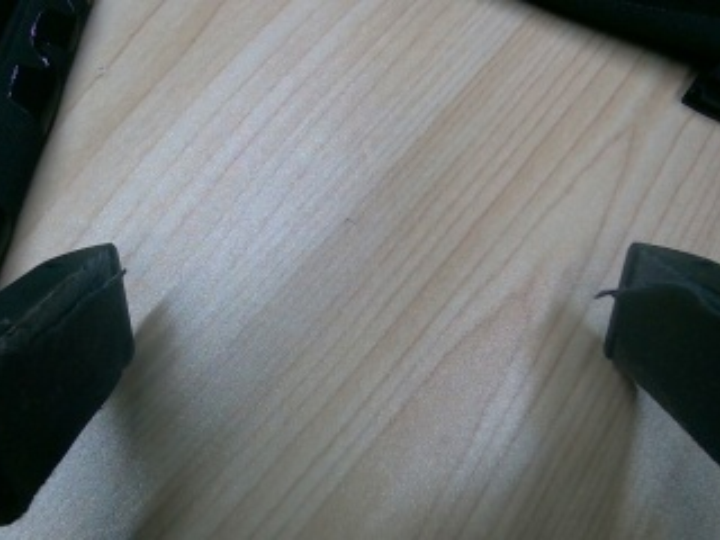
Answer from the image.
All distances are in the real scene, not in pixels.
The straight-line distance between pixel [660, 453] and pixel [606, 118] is 7.7 centimetres.
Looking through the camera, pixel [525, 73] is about 12.7 centimetres away.
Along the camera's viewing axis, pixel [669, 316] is 7.5 centimetres out.
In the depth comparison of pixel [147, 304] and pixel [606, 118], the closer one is pixel [147, 304].
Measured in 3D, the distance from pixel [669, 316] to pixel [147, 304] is 9.2 centimetres.
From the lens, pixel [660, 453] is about 9.2 centimetres away.
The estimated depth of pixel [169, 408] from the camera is 8.9 centimetres.
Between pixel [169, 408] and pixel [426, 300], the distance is 5.4 centimetres.
